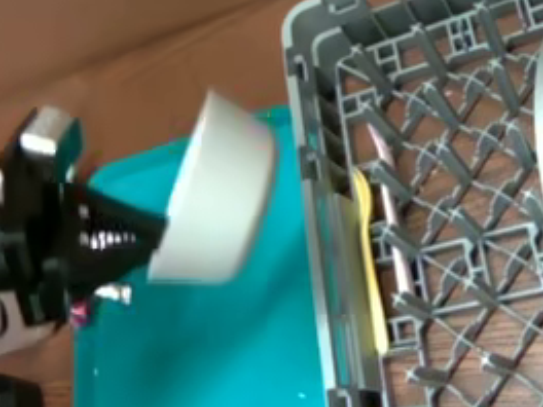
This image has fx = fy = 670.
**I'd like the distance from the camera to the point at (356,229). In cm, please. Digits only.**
56.0

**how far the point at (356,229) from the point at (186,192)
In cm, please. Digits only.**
22.4

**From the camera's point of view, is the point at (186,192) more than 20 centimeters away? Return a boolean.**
True

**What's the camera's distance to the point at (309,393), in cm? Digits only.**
57.8

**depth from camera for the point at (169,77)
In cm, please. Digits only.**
77.8

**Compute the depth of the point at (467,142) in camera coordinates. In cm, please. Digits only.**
56.4

